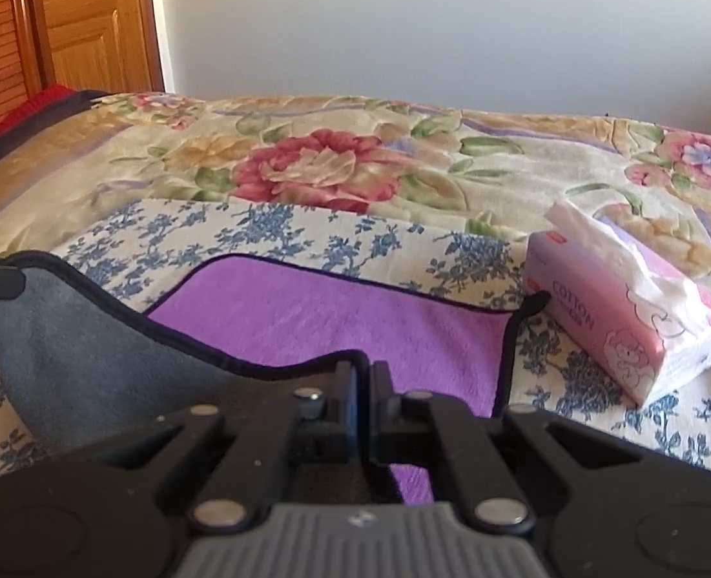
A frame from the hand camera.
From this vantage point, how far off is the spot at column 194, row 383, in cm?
21.6 cm
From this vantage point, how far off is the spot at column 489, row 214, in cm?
54.6 cm
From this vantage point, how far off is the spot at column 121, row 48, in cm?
156.4 cm
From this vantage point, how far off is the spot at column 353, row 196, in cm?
60.1 cm
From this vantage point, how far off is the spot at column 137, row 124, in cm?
84.4 cm
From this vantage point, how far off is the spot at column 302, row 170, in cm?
67.9 cm
